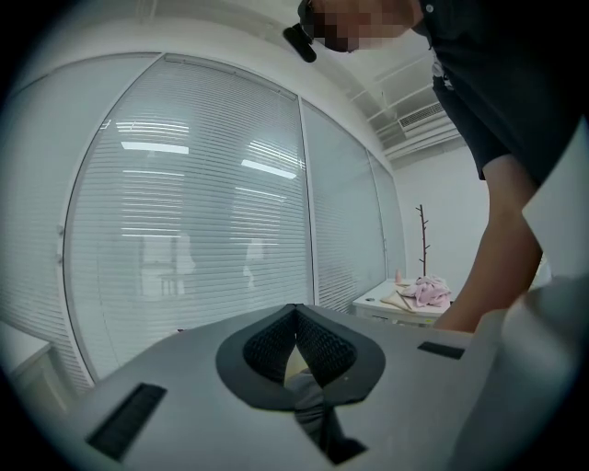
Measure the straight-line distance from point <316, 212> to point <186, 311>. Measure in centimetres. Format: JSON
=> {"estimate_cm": 75.8}
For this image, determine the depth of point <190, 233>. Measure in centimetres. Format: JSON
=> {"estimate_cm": 42.5}
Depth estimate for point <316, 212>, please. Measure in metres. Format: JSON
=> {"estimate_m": 0.784}
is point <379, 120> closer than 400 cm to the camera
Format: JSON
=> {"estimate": true}
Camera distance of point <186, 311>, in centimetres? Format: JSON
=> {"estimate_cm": 37.7}
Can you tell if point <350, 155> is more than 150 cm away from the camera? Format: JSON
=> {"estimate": false}
